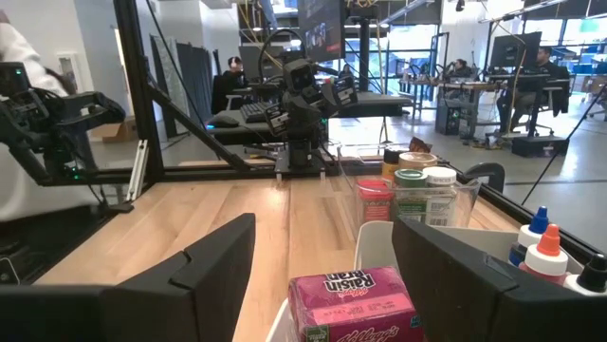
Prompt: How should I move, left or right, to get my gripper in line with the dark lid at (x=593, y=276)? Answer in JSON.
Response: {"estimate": "right"}

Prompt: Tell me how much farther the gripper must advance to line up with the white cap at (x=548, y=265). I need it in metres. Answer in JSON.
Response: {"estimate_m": 0.112}

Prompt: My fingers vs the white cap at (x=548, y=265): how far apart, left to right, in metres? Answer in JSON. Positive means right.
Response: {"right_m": 0.192}

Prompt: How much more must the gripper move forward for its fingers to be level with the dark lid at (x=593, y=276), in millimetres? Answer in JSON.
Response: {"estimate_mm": 104}

